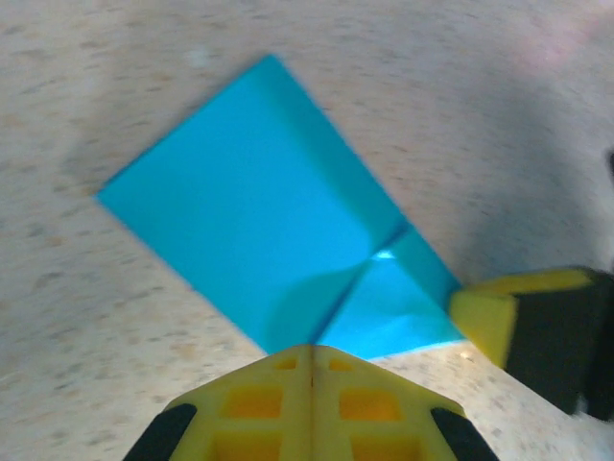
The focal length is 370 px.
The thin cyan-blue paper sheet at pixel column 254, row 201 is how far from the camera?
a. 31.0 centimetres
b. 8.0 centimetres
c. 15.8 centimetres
c. 15.8 centimetres
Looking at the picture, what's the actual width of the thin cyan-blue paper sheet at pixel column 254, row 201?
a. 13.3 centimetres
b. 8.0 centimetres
a. 13.3 centimetres
